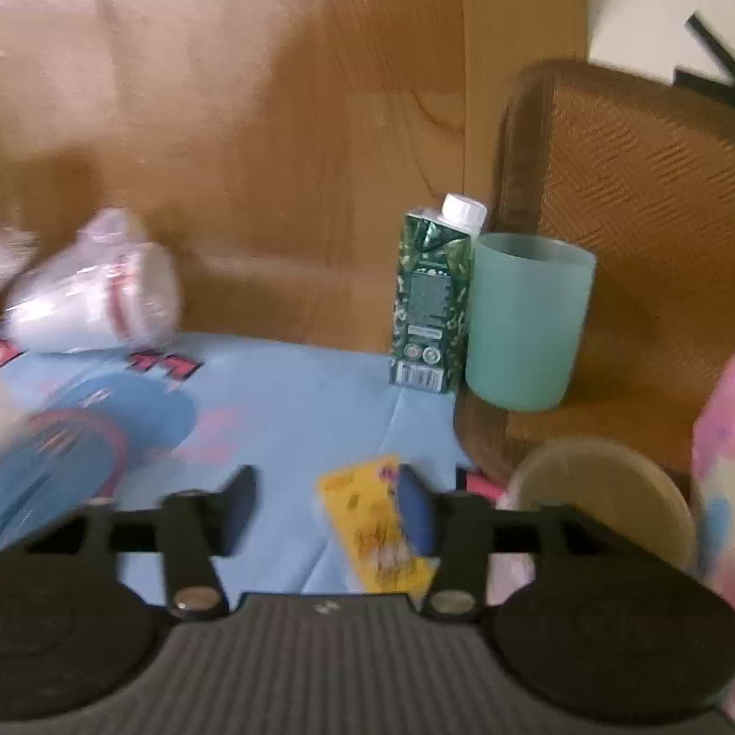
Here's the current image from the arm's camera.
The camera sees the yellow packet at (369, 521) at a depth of 18 centimetres.
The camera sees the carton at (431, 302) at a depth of 26 centimetres.
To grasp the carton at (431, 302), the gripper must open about 5 centimetres.
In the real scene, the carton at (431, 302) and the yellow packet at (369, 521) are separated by 14 centimetres, point to point.
